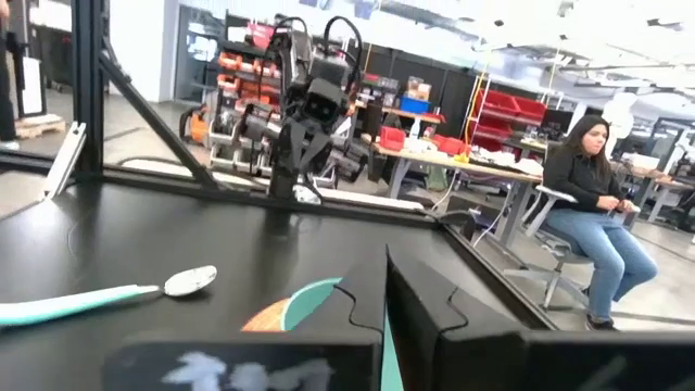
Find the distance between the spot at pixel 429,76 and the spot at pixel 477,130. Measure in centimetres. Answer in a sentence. The estimated distance from the spot at pixel 477,130 to the spot at pixel 429,76 is 91.4 centimetres.
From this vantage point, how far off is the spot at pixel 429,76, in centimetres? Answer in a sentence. The spot at pixel 429,76 has a depth from the camera of 419.3 centimetres.
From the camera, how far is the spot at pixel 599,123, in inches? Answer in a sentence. In this image, the depth of the spot at pixel 599,123 is roughly 85.0 inches.
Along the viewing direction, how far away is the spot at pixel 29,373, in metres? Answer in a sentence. From where the picture was taken, the spot at pixel 29,373 is about 0.269 metres away.
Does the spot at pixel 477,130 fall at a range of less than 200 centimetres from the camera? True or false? False.
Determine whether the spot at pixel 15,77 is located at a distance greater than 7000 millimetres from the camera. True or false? False.
